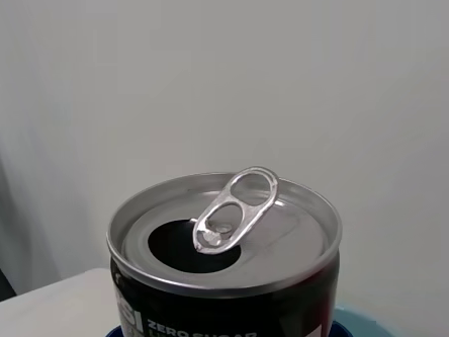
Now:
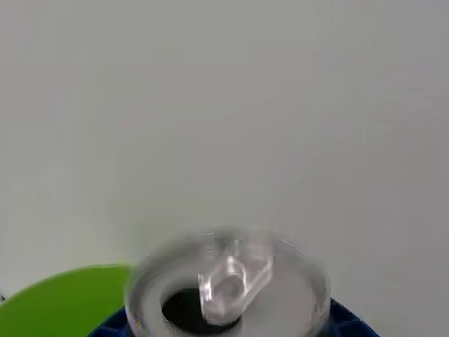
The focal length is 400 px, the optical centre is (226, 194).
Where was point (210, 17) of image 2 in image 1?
[304, 69]
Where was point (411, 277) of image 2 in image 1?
[418, 229]
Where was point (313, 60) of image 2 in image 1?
[363, 95]
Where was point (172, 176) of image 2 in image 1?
[269, 168]
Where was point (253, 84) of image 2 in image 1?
[327, 109]
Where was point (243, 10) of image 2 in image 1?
[323, 66]
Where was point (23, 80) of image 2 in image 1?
[170, 103]
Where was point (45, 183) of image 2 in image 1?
[173, 176]
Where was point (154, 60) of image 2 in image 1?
[265, 93]
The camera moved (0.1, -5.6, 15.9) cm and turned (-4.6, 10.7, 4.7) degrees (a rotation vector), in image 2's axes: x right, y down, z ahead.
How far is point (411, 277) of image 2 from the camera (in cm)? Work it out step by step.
Same point in image 1: (418, 229)
Lens distortion: small
Without the rotation = (418, 229) rotated by (4.6, -10.7, -4.7) degrees = (333, 184)
Shift in y = 184 - 277 = -93 px
Pixels from centre = 184 - 194 = -10 px
Depth = (focal length × move down - pixels from centre × move ahead) / shift = (400 × (-5.6) - (-10) × 15.9) / (-93) = (-2240 - (-159)) / (-93) = -2081 / (-93) = 22.4 cm
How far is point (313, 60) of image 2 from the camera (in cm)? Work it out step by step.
Same point in image 1: (363, 95)
Lens distortion: small
Without the rotation = (363, 95) rotated by (4.6, -10.7, -4.7) degrees = (276, 57)
Shift in x = 276 - 313 = -37 px
Pixels from centre = 276 - 226 = 50 px
Depth = (focal length × move right - pixels from centre × move ahead) / shift = (400 × 0.1 - 50 × 15.9) / (-37) = (40 - 795) / (-37) = -755 / (-37) = 20.4 cm
